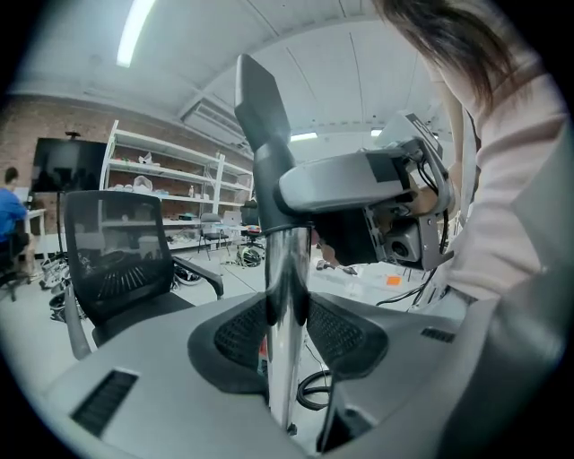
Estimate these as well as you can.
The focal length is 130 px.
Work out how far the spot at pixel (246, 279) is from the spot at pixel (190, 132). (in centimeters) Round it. Approx. 342 cm.
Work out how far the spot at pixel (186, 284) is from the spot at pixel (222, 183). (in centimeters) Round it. Approx. 222 cm.
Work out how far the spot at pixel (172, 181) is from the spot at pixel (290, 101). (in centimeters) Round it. Approx. 283 cm.
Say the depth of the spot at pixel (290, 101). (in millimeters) Approx. 1969 mm.
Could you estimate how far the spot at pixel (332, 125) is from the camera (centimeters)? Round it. Approx. 247 cm.
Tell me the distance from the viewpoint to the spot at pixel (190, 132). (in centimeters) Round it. Approx. 239 cm.
